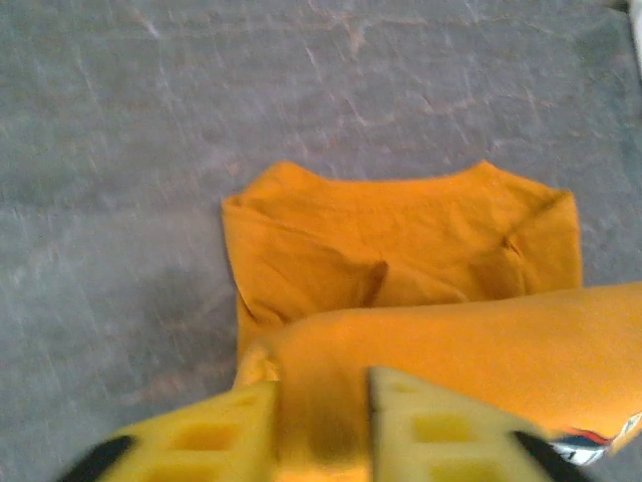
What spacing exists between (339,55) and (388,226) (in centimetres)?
12.5

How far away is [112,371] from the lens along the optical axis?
8.22 inches

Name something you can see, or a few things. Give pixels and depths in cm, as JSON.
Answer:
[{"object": "orange cloth", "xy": [401, 251], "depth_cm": 26.6}]

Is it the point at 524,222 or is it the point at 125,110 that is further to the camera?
the point at 524,222

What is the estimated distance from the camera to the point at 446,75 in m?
0.307

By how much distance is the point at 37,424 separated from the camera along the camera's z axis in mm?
195

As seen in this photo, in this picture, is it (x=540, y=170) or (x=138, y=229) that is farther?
(x=540, y=170)

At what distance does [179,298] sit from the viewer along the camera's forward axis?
0.224 m

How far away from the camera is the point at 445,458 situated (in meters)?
0.060

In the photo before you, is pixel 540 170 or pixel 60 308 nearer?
pixel 60 308

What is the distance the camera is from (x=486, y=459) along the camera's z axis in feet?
0.193

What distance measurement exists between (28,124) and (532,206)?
34.6 cm

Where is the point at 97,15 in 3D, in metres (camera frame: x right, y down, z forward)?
(-0.126, -0.130, 0.225)

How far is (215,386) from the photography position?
22.6cm

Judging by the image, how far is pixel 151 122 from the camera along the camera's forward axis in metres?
0.229

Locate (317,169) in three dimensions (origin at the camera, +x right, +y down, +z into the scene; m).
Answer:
(0.001, -0.048, 0.261)

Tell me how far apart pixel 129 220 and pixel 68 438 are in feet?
0.381

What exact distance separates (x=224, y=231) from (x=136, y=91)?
9.5 cm
